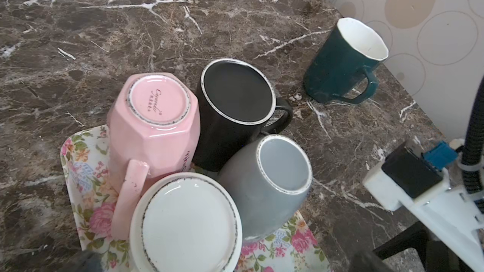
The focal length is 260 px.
1. After rotating the photo 90 degrees counterclockwise, is the grey mug located at <266, 176> higher or lower than the dark teal mug located at <354, 50>?
lower
2. With a horizontal ruler's zero at the left edge of the photo, which has the larger reading, the grey mug located at <266, 176> or the white mug located at <185, 236>?
the grey mug
3. Pushing the black mug located at <235, 94> in a straight line until it touches the dark teal mug located at <354, 50>: which way does the black mug located at <235, 94> travel in the camera's view, left or right?
right
4. A caption banner slides in from one edge of the photo. From which edge, bottom or top, must it come to cover the pink mug located at <152, 119> before the grey mug located at <266, 176>?
top
5. In standard image coordinates, is the x value of the pink mug located at <152, 119> less than half the image width?
yes
6. If someone looks at a mirrored copy of this photo, which side, left or right, should they search for the pink mug located at <152, 119>?
right
